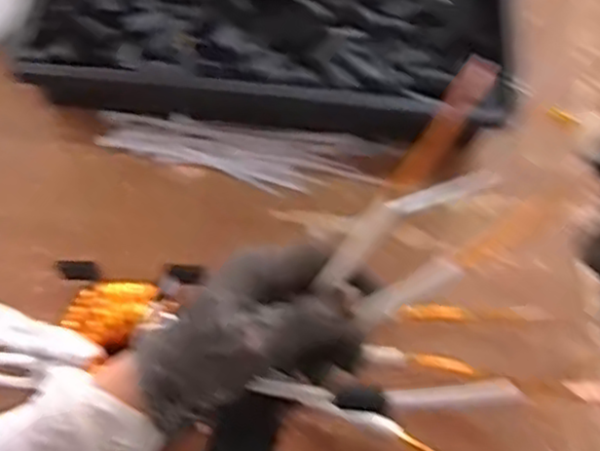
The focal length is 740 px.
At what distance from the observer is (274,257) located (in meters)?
0.387

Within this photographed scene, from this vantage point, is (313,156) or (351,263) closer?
(351,263)

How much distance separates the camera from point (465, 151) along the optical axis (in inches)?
22.64

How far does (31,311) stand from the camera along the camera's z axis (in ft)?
1.669

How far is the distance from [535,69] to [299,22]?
0.199 m

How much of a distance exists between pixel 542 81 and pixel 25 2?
42.1cm

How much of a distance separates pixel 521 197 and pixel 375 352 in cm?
17.3

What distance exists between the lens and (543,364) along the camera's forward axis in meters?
0.498

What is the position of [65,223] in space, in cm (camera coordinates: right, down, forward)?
(-17.5, -0.1, 53.6)

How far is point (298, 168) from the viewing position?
0.563 meters

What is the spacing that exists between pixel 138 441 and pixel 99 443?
0.069 ft

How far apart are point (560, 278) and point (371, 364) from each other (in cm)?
15.2

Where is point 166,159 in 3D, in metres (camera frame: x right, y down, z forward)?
(-0.103, -0.051, 0.554)

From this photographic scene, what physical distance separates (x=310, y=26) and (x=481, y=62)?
13.2 centimetres

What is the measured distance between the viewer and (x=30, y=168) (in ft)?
1.798

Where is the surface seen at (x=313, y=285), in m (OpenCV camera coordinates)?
(0.006, 0.030, 0.380)

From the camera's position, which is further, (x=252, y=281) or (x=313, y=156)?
(x=313, y=156)

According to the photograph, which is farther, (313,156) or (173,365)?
(313,156)

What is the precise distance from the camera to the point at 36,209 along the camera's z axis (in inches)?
21.14

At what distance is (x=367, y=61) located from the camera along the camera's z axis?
0.563 metres

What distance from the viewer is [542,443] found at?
482mm
